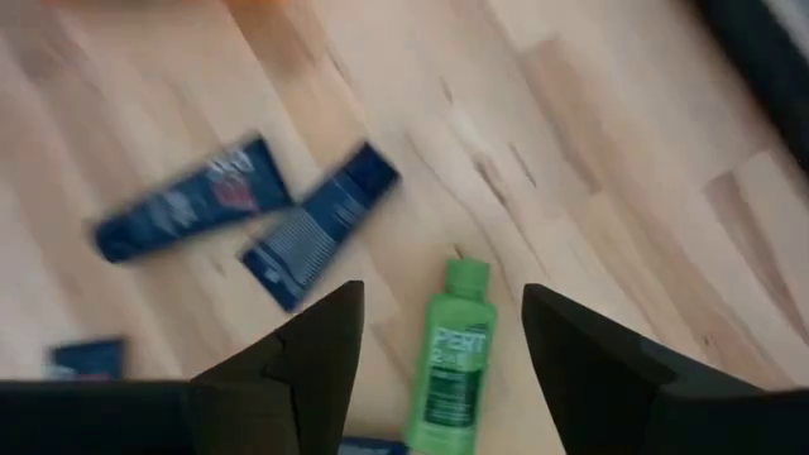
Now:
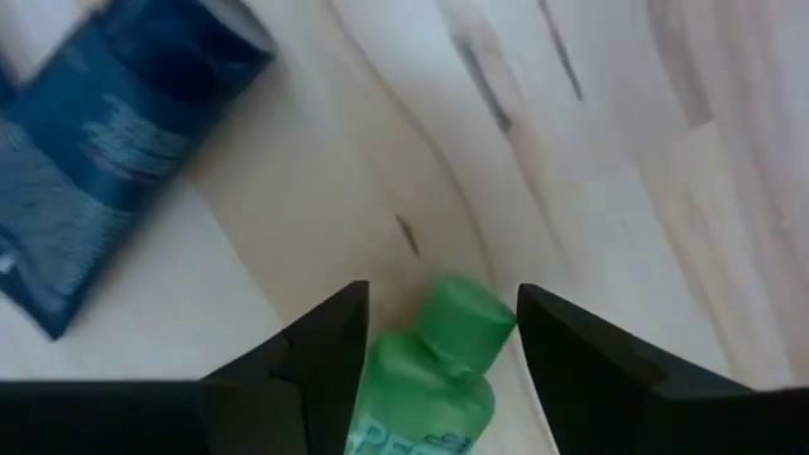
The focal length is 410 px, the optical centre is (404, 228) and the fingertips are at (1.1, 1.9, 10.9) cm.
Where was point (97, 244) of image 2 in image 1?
[320, 255]
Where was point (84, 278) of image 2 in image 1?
[311, 275]
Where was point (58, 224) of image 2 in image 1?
[308, 249]
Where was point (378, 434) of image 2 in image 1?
[444, 334]
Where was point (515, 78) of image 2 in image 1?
[504, 180]
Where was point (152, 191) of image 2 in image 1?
[347, 232]
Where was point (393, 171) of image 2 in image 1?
[451, 223]
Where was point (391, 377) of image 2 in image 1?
[442, 306]
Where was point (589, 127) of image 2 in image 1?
[542, 199]
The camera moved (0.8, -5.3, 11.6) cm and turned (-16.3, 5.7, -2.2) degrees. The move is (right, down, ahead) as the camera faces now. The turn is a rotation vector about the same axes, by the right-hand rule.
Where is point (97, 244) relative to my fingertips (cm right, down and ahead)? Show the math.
Match in image 1: (320, 255)
Lens distortion: small
With the camera's turn undone = (320, 255) rotated by (16.3, -5.7, 2.2) degrees = (275, 132)
Shift in x = 275 - 97 = 178 px
Pixels from centre = 275 - 404 = -129 px
Depth = (focal length × move right - pixels from centre × move ahead) / shift = (410 × 0.8 - (-129) × 11.6) / 178 = (328 - (-1496.4)) / 178 = 1824.4 / 178 = 10.2 cm
Right of the camera = (x - centre x) × depth / focal length = (97 - 404) × 10.2 / 410 = -7.6 cm
Down from the camera = (y - centre y) × depth / focal length = (244 - 228) × 10.2 / 410 = 0.4 cm
From the fingertips = (right, down, depth) - fingertips = (-7.6, 0.4, 10.2) - (1.1, 1.9, 10.9) = (-8.7, -1.5, -0.7) cm
If I closed now, would that point be between the fingertips? no
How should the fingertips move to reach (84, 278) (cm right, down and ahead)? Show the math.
Match in image 1: (311, 275)
Lens distortion: small
With the camera's turn undone = (311, 275) rotated by (16.3, -5.7, 2.2) degrees = (266, 152)
Shift in x = 266 - 84 = 182 px
Pixels from centre = 266 - 404 = -138 px
Depth = (focal length × move right - pixels from centre × move ahead) / shift = (410 × 0.8 - (-138) × 11.6) / 182 = (328 - (-1600.8)) / 182 = 1928.8 / 182 = 10.6 cm
Right of the camera = (x - centre x) × depth / focal length = (84 - 404) × 10.6 / 410 = -8.3 cm
Down from the camera = (y - centre y) × depth / focal length = (278 - 228) × 10.6 / 410 = 1.3 cm
From the fingertips = (right, down, depth) - fingertips = (-8.3, 1.3, 10.6) - (1.1, 1.9, 10.9) = (-9.4, -0.6, -0.3) cm
If I closed now, would that point be between the fingertips? no
